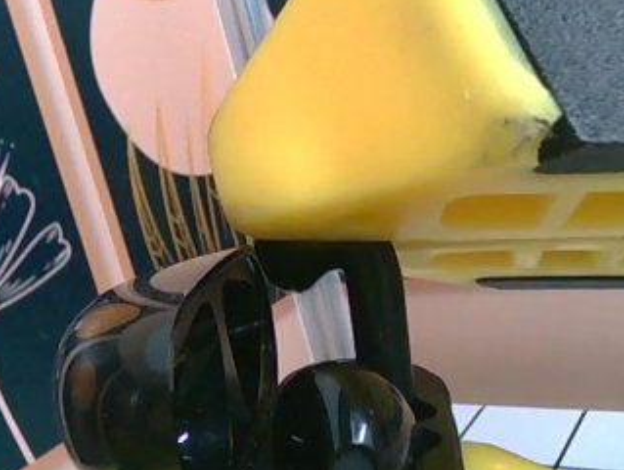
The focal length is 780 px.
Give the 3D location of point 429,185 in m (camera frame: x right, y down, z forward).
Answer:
(0.011, -0.005, 0.069)

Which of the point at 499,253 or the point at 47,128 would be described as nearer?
the point at 499,253

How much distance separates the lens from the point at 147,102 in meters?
0.752

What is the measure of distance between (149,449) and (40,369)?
1.999 feet

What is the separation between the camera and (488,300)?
80.7 centimetres

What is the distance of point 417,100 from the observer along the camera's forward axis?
0.068m

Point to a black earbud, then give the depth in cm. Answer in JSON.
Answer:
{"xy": [358, 423], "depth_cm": 7.0}

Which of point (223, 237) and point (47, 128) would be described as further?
point (223, 237)

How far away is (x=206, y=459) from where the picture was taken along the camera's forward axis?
2.96 inches

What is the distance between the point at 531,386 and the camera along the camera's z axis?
804 mm

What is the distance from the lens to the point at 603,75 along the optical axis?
0.203ft

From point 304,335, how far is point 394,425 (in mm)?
850

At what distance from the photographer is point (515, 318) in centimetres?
79.3

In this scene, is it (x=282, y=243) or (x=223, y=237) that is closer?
(x=282, y=243)

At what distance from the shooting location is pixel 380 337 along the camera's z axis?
3.34 inches

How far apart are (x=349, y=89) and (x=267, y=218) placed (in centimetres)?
1.6

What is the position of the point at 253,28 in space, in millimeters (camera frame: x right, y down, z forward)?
(-63, -224, 835)
